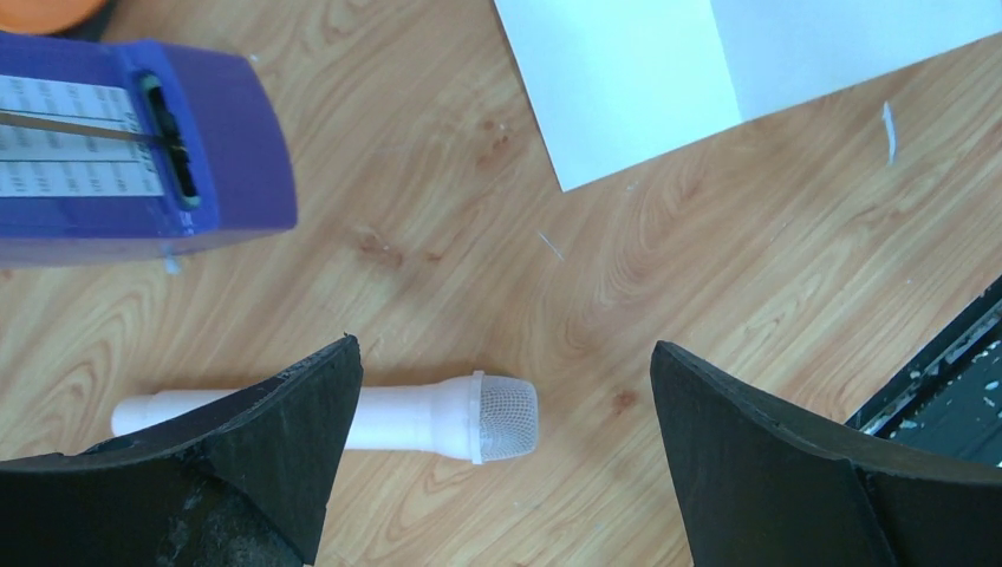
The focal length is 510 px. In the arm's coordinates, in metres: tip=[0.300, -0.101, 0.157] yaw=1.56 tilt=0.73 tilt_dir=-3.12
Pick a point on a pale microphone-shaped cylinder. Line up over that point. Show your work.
Pale microphone-shaped cylinder: pixel (464, 418)
Spot straight below the gripper: (512, 278)
Error right in the image ≈ -0.022 m
Error up in the image ≈ -0.066 m
Image right, in the arm's axes = (cos(yaw), sin(yaw)) = (cos(1.56), sin(1.56)) = (0.011, 1.000)
Image up, in the arm's axes = (-sin(yaw), cos(yaw)) = (-1.000, 0.011)
Move = error right × image right + error up × image up = -0.022 × (0.011, 1.000) + (-0.066) × (-1.000, 0.011) = (0.066, -0.023) m
Goal = tip + move = (0.300, -0.101) + (0.066, -0.023) = (0.366, -0.124) m
Distance to move = √(0.066² + (-0.023)²) = 0.070 m
Lined up before moving (within 0.02 m)? 0.070 ≥ 0.02, so no
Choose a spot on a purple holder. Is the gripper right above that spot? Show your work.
Purple holder: pixel (60, 230)
Spot straight below the gripper: (512, 278)
Error right in the image ≈ -0.147 m
Error up in the image ≈ 0.031 m
Image right, in the arm's axes = (cos(yaw), sin(yaw)) = (cos(1.56), sin(1.56)) = (0.011, 1.000)
Image up, in the arm's axes = (-sin(yaw), cos(yaw)) = (-1.000, 0.011)
Move = error right × image right + error up × image up = -0.147 × (0.011, 1.000) + 0.031 × (-1.000, 0.011) = (-0.033, -0.147) m
Goal = tip + move = (0.300, -0.101) + (-0.033, -0.147) = (0.267, -0.248) m
Distance to move = √((-0.033)² + (-0.147)²) = 0.151 m
Lined up (within 0.02 m)? 0.151 ≥ 0.02, so no
